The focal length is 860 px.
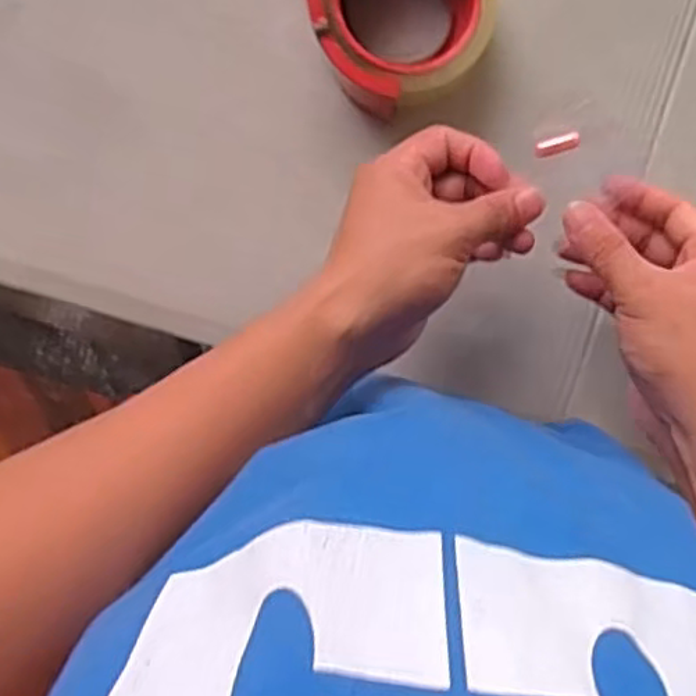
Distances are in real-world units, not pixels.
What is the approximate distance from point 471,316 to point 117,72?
0.261m

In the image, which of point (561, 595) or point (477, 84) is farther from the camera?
point (477, 84)

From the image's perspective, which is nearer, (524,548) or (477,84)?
(524,548)

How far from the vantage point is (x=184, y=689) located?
0.728ft

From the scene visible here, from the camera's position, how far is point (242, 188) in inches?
20.73

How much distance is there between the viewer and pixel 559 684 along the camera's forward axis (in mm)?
224

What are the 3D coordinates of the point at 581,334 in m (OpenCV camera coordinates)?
(0.141, -0.009, 0.509)

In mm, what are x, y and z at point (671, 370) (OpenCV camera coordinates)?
(145, 10, 374)

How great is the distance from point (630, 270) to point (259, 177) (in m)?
0.241

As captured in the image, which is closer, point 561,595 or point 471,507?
point 561,595

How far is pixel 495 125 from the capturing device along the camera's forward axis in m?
0.502

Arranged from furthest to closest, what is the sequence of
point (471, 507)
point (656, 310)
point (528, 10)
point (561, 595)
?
point (528, 10) > point (656, 310) > point (471, 507) > point (561, 595)

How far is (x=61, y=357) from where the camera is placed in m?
1.300

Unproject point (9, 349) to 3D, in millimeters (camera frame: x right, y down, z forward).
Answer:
(-491, 0, 1297)

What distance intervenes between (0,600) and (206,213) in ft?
0.915

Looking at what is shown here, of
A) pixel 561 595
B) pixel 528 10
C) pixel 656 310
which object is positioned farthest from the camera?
pixel 528 10

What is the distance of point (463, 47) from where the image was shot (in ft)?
1.475

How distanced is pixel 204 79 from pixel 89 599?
32.5cm

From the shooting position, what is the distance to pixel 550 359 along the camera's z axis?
20.27 inches

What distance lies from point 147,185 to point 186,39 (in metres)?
0.091

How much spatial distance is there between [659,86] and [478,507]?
0.327 metres

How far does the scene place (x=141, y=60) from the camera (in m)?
0.524

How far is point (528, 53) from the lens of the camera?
499 millimetres
